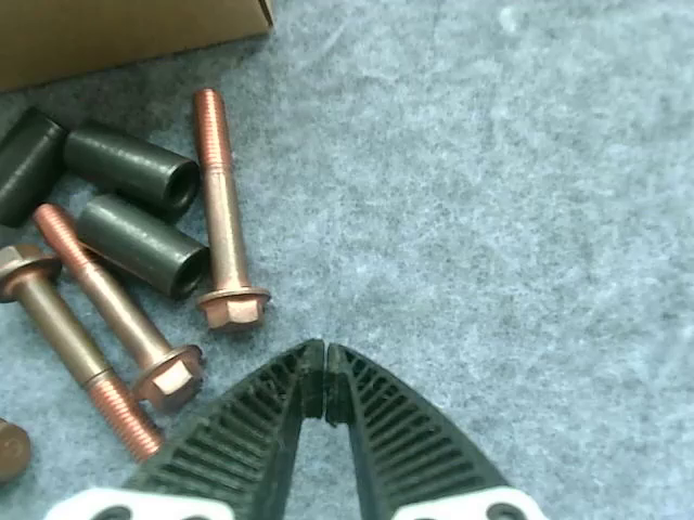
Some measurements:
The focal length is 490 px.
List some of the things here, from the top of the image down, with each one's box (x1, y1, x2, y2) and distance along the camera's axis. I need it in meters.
1. brown cardboard box: [0, 0, 272, 91]; 0.138 m
2. copper flange bolt: [194, 89, 270, 330]; 0.130 m
3. black metal sleeve: [0, 107, 67, 227]; 0.143 m
4. black metal sleeve: [64, 121, 200, 220]; 0.135 m
5. black metal sleeve: [77, 194, 209, 299]; 0.132 m
6. copper flange bolt: [34, 204, 203, 412]; 0.129 m
7. copper flange bolt: [0, 245, 163, 461]; 0.138 m
8. copper flange bolt: [0, 418, 31, 485]; 0.135 m

